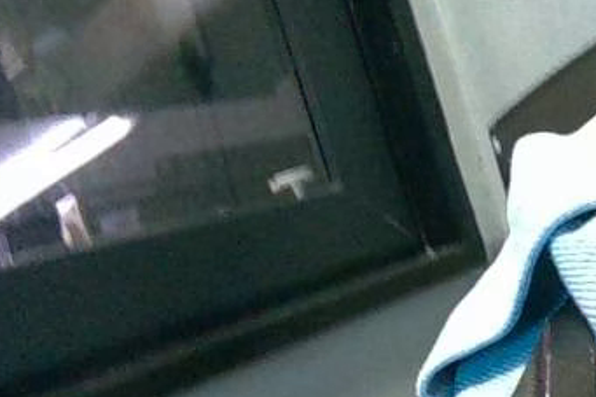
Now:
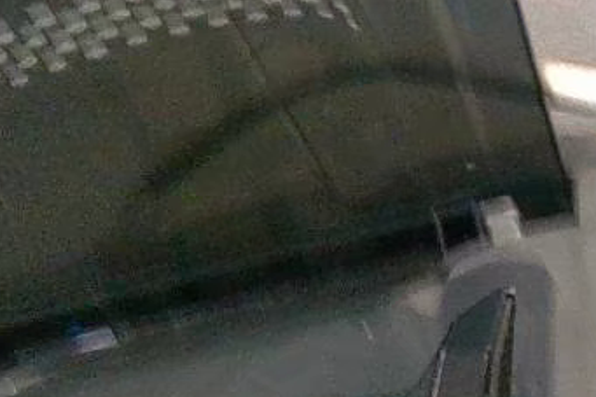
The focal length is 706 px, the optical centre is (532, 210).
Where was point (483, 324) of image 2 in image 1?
on the gripper
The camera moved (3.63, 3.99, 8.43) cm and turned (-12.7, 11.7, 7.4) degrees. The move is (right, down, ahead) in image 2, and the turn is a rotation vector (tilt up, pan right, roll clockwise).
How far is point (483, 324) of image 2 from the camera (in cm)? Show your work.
Same point in image 1: it moves with the camera, so can't triangulate
Depth ≈ 9.6 cm
